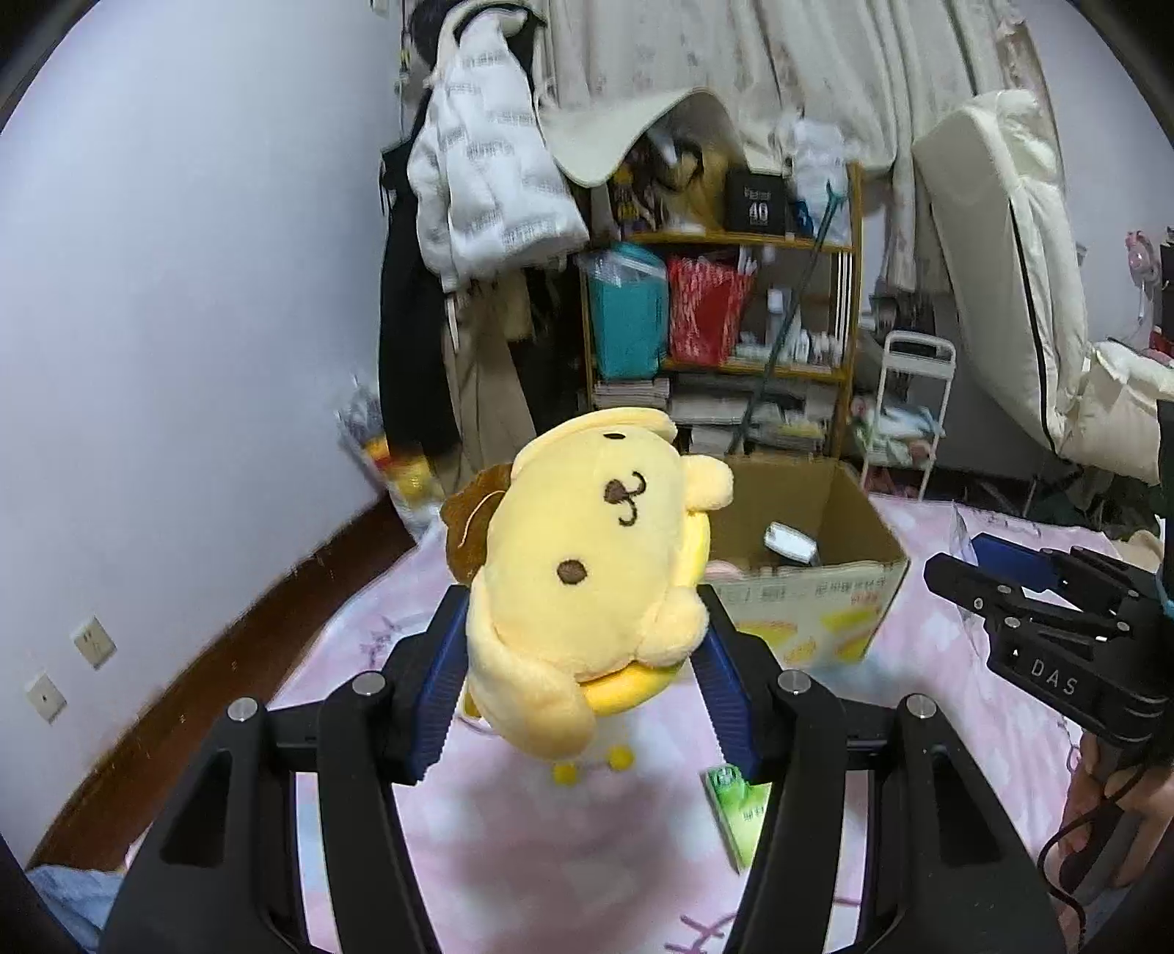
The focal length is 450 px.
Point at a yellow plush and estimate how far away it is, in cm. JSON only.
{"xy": [585, 604], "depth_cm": 9.4}
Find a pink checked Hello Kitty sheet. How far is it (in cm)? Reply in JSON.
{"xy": [617, 862], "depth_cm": 19.4}
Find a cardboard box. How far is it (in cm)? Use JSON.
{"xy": [821, 614], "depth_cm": 26.1}
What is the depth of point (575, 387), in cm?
124.8
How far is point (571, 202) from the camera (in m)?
0.776
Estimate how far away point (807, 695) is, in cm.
6.7
